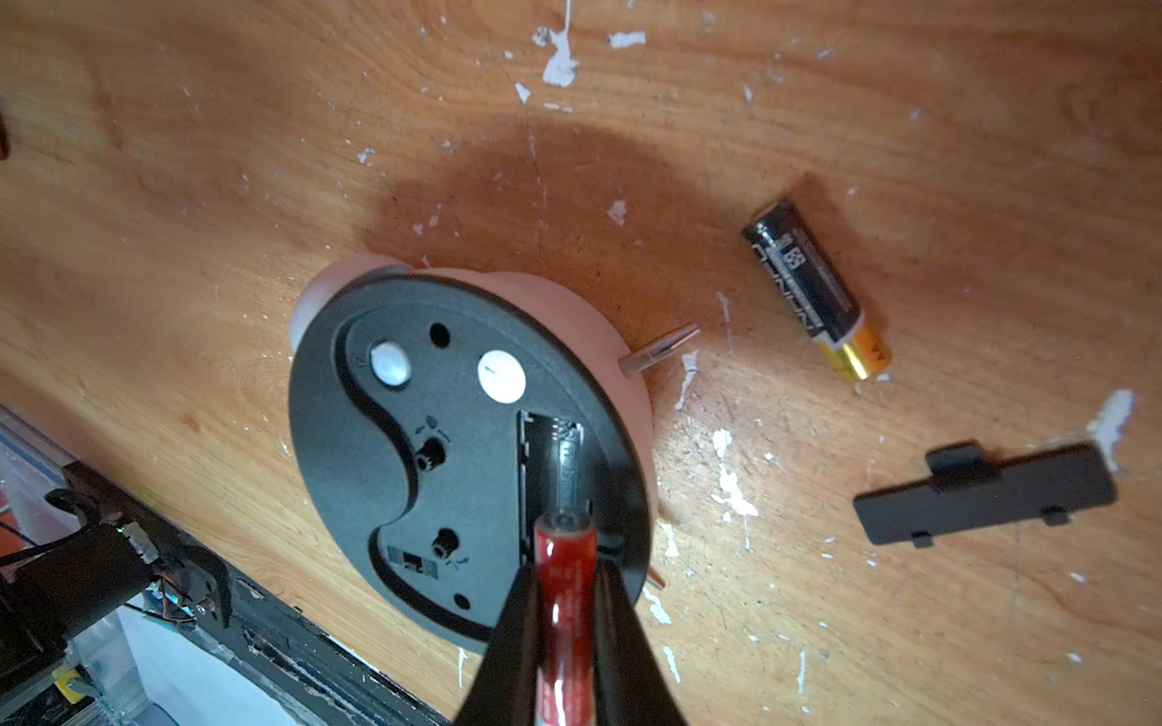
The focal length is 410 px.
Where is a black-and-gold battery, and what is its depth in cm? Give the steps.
Position in the image: (829, 311)
Edge pixels: (762, 211), (872, 376)
Apparent span = sqrt((872 - 762)**2 + (376 - 211)**2) = 198 px
True span ~ 4.9 cm
Distance = focal length * true span / apparent span = 410 * 4.9 / 198 = 10.1 cm
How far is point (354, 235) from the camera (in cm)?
17.1
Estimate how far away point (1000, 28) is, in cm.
8.9
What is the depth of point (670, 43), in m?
0.11
